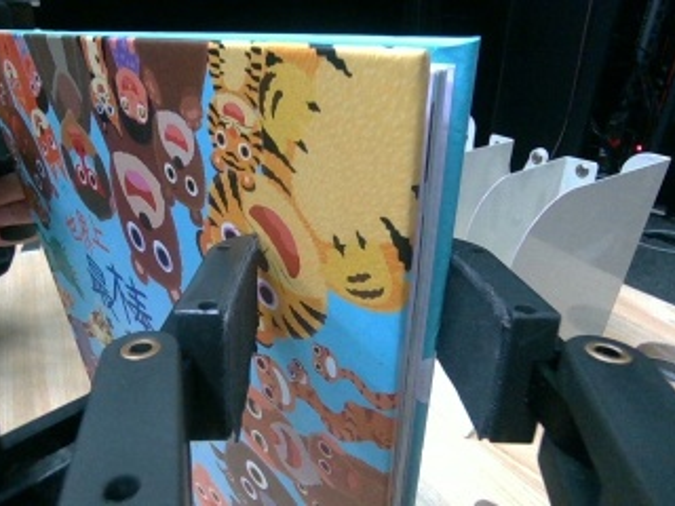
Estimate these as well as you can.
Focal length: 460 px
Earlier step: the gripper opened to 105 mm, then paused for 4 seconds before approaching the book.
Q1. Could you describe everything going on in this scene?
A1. A colourful book with cartoon animals, including tigers and bears, on a blue cover stands upright between two black gripper fingers. Behind it on a light wooden surface are some pale, curved upright panels, and the background is dark. Part of a hand can be seen at the left edge.

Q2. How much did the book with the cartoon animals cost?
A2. Can't tell from the photo.

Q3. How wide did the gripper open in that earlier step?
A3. It opened to 105 mm.

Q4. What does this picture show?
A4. It shows a black two-fingered gripper around an upright book whose cover is full of cartoon animals.

Q5. Depth estimate for the spot at (507, 203), please. I need it in mm.
A5. 328

